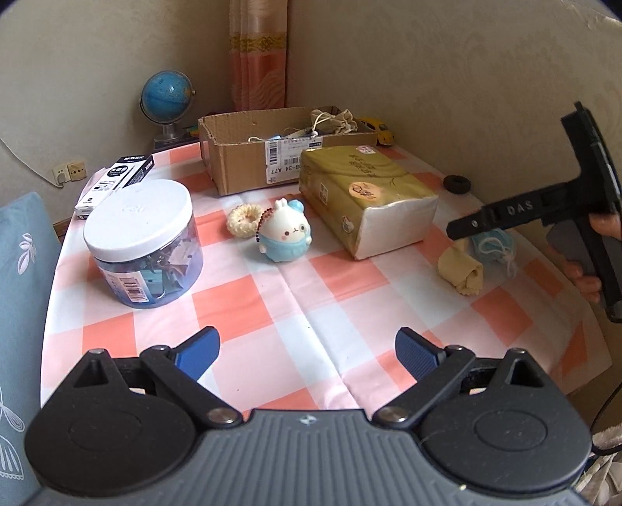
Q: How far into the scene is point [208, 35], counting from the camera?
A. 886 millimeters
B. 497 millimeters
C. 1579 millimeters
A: A.
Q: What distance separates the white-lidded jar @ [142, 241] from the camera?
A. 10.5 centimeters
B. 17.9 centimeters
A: B.
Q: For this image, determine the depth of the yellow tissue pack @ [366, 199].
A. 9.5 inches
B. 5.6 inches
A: A.
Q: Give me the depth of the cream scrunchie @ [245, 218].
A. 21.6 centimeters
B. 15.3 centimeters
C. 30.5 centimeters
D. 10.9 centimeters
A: C.
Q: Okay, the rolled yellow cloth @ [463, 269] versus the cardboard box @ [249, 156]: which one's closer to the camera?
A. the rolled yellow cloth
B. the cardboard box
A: A.
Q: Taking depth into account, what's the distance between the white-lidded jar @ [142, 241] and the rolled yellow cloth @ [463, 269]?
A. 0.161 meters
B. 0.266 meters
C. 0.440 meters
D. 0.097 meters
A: B.
